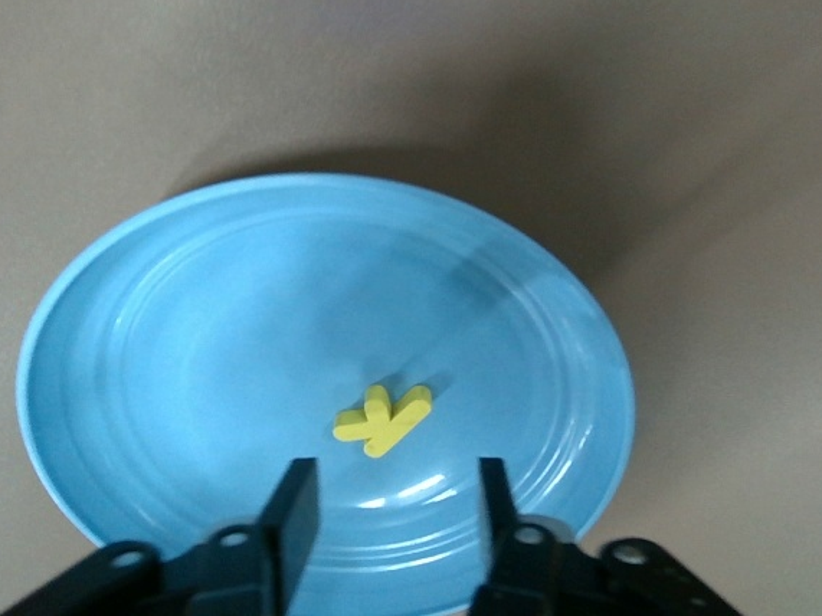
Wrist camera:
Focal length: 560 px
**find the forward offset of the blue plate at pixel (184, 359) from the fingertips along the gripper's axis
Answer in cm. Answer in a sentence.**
To be level with the blue plate at pixel (184, 359), the gripper must still advance 2.6 cm.

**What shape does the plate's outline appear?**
Oval

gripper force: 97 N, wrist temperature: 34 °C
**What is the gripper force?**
97 N

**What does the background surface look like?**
Plain, greyish-beige

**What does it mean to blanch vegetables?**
Boil briefly, then cool quickly

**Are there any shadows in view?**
Yes, soft dark shadows

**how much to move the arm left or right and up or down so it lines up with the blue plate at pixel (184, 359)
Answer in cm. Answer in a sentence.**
Aiming the tool tip at the blue plate at pixel (184, 359) without moving forward requires 7.3 cm left and 3.2 cm up.

